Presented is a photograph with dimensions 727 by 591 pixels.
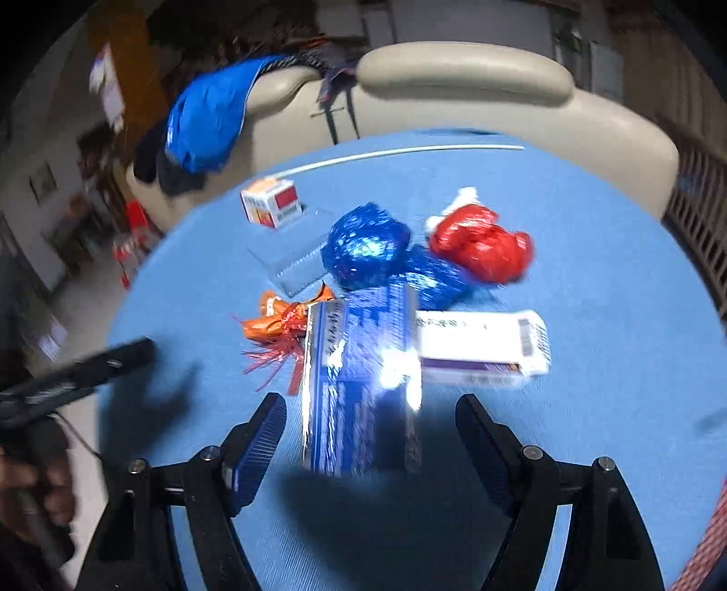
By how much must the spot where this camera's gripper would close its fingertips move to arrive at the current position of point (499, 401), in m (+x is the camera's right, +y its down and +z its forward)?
(0.081, 0.014, 0.025)

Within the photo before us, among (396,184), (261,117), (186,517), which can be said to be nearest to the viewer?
(186,517)

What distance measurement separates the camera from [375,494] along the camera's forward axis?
0.13 m

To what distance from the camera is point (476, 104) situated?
463 millimetres

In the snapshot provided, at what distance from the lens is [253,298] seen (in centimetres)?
24.9

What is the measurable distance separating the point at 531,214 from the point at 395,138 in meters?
0.39

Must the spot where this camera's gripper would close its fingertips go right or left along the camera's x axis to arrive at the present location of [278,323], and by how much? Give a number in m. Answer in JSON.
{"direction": "left", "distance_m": 0.064}

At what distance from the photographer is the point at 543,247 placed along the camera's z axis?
0.781 ft

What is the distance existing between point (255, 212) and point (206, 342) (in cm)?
19.9

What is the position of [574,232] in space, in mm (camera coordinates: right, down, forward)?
(243, -103, 250)

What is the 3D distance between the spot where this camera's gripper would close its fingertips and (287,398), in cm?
7.5

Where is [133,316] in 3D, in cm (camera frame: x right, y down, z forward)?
(-30.7, -0.5, 27.2)

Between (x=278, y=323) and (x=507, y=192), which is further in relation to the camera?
(x=507, y=192)

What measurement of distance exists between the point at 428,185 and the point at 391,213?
9.4 centimetres

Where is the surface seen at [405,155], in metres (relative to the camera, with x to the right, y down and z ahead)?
(0.069, -0.301, 0.447)

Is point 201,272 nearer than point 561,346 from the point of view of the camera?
No

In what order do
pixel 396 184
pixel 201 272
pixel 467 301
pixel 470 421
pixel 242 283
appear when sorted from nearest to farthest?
pixel 470 421 → pixel 467 301 → pixel 242 283 → pixel 201 272 → pixel 396 184

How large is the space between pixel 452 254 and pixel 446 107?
0.56 metres

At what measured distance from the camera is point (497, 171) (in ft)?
1.22

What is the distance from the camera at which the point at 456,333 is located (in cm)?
17.1

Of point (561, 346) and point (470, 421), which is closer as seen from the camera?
point (470, 421)

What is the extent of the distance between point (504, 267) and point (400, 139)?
0.48 m

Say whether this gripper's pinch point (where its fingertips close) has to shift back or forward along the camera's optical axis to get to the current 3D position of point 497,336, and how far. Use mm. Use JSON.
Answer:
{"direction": "forward", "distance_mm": 34}

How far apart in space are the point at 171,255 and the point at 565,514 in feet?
1.73

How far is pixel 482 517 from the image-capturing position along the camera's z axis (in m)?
0.11

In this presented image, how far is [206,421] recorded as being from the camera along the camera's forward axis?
0.565 feet

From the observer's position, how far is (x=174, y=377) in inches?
7.97
